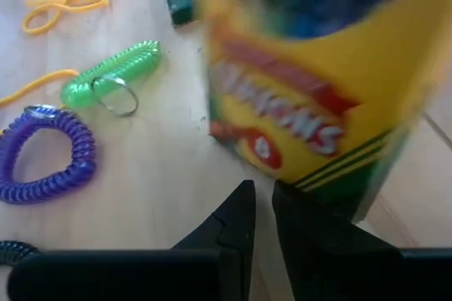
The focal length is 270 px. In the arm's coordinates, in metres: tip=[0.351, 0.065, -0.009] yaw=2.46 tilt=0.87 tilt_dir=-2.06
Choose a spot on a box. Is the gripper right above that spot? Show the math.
Box: pixel (314, 109)
Going straight down, the gripper lands at: (271, 197)
Offset right in the picture ≈ 0.018 m
Offset up in the picture ≈ 0.008 m
Picture right, in the arm's axes = (cos(yaw), sin(yaw)) = (cos(2.46), sin(2.46)) = (-0.777, 0.630)
Picture up, in the arm's axes = (-sin(yaw), cos(yaw)) = (-0.630, -0.777)
Move = offset right × picture right + offset up × picture up = 0.018 × (-0.777, 0.630) + 0.008 × (-0.630, -0.777) = (-0.019, 0.005) m
Goal = tip + move = (0.351, 0.065) + (-0.019, 0.005) = (0.332, 0.070) m
Length of the move = √((-0.019)² + 0.005²) = 0.01965 m
Lined up (within 0.02 m)? 0.01965 < 0.02, so yes
